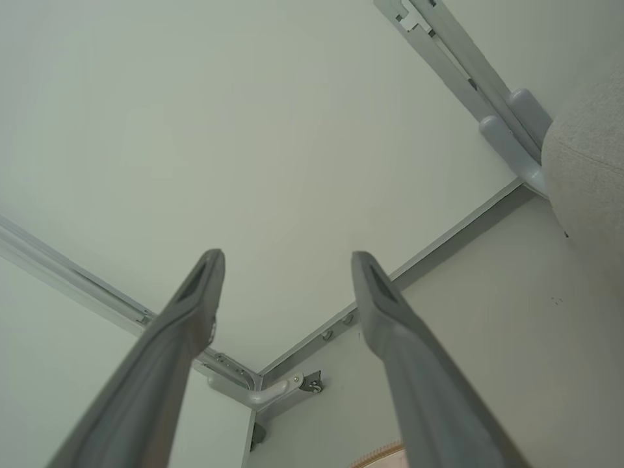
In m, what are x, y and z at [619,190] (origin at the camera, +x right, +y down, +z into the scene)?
(0.253, -0.036, 0.281)

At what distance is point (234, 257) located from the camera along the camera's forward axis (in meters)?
0.827

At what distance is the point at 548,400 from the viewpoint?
19.69 inches

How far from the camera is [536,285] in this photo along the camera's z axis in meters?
0.626

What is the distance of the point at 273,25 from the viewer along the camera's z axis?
0.585 metres

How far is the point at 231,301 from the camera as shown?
0.899m

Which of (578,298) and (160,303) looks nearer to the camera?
(578,298)

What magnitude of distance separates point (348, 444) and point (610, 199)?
26.53 inches

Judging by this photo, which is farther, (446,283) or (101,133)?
(446,283)

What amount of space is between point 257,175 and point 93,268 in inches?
22.29

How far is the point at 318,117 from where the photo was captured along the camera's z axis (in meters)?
0.666

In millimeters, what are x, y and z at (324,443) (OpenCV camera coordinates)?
(28, 502, 767)

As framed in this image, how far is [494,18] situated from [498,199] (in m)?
0.357

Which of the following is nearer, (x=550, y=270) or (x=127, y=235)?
(x=550, y=270)

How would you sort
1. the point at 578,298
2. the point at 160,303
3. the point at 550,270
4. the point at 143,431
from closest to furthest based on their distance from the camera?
the point at 143,431 < the point at 578,298 < the point at 550,270 < the point at 160,303

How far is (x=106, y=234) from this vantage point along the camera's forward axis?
79.6 centimetres

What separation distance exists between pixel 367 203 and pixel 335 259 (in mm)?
168

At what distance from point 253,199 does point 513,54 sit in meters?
0.583

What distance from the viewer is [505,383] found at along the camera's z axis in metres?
0.560

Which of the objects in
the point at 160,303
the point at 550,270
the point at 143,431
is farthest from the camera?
the point at 160,303

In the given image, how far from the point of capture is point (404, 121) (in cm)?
67.0

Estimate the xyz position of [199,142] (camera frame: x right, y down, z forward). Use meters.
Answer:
(-0.250, -0.204, 0.684)

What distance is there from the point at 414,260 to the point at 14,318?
0.938m
